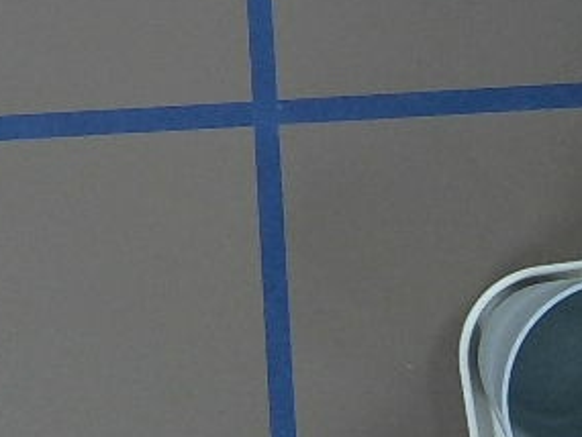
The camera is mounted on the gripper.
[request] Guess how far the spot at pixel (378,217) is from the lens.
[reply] 37.7 cm
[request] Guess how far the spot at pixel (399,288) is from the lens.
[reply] 37.8 cm
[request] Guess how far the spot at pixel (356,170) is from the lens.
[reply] 37.7 cm
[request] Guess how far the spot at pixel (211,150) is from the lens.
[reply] 37.5 cm
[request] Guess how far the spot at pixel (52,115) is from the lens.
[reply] 37.3 cm
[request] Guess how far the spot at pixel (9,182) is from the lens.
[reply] 37.3 cm
